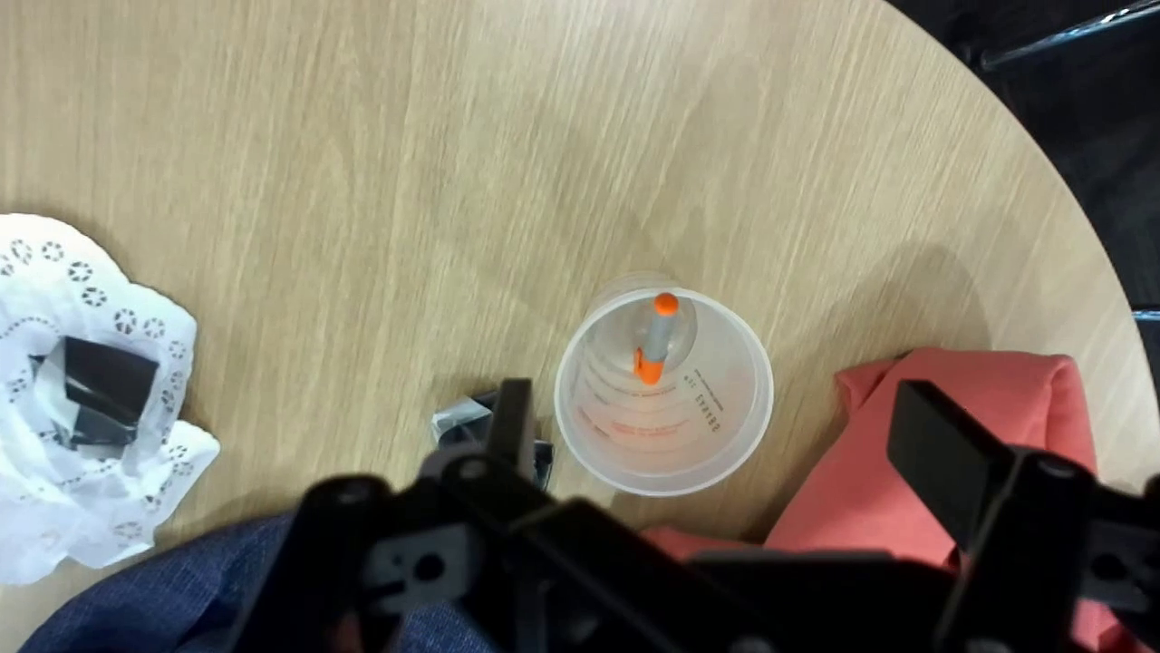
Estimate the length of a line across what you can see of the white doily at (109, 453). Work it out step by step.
Actual size ≈ 17.5 cm
Edges: (109, 258), (109, 563)
Size in the image = 563 - 258 = 305 px
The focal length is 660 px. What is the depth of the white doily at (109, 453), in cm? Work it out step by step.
Depth = focal length * actual size / size in the image = 660 * 17.5 / 305 = 37.9 cm
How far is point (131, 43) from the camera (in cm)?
34.1
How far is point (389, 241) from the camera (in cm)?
36.7
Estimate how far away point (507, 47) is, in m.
0.34
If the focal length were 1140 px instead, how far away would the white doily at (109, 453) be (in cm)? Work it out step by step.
Depth = focal length * actual size / size in the image = 1140 * 17.5 / 305 = 65.4 cm
